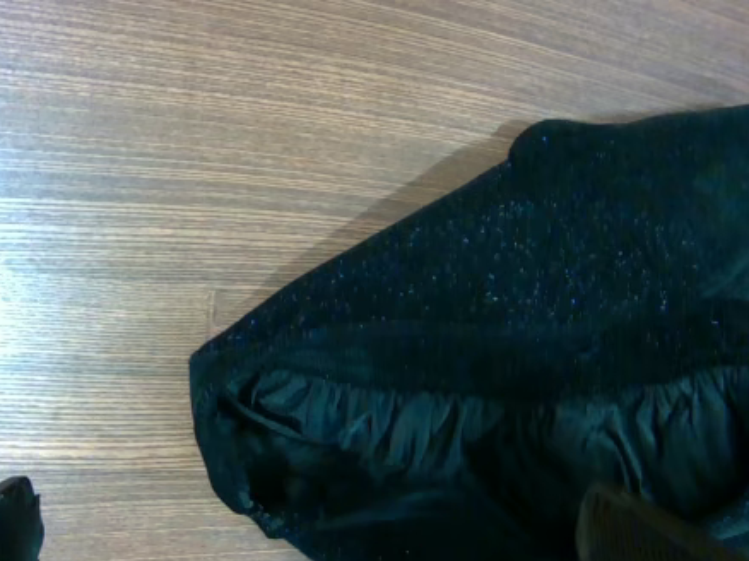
The black cloth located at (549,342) — depth? (Unit: mm) Reply in plain English.
=> The camera is 314 mm from the black cloth.
Which direction, left or right, aligns the end effector with the black cloth? Reply in plain English.
=> Right!
